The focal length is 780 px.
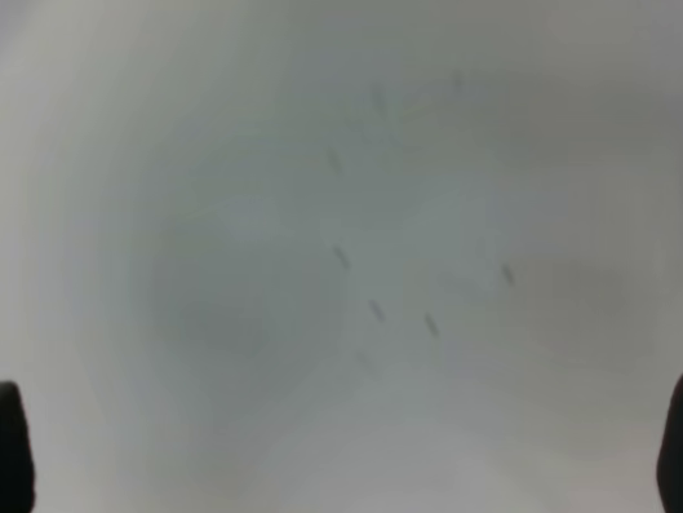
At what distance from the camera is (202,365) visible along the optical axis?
1.227ft

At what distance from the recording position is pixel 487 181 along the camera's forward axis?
0.261m

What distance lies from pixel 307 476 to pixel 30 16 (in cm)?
33.4

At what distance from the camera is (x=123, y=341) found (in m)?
0.422

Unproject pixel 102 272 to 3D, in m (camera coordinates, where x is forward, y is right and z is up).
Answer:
(0.435, -0.133, -0.009)

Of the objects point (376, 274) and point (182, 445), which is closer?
point (376, 274)

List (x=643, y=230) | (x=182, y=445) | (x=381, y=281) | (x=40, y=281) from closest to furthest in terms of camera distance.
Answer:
(x=643, y=230), (x=381, y=281), (x=182, y=445), (x=40, y=281)

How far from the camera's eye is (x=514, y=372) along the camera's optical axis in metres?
0.256

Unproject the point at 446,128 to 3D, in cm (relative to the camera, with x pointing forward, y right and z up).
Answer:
(27.3, 3.6, 4.5)

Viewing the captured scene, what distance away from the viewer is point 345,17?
30.7cm

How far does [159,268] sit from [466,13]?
8.20 inches

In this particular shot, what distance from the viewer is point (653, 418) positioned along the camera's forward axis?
0.226 m

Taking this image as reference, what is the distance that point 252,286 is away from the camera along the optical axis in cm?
34.7

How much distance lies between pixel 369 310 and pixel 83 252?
0.219 meters

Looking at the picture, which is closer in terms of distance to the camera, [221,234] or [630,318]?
[630,318]

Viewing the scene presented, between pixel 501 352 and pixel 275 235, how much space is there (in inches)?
4.69

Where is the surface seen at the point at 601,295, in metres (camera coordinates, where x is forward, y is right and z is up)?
(0.234, 0.077, -0.011)

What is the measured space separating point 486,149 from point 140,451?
0.255m

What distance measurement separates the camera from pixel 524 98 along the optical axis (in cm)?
25.0

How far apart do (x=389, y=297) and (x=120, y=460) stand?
212 mm

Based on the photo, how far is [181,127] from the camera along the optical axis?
382 mm

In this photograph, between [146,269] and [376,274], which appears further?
[146,269]

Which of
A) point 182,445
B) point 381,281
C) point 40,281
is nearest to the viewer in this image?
point 381,281
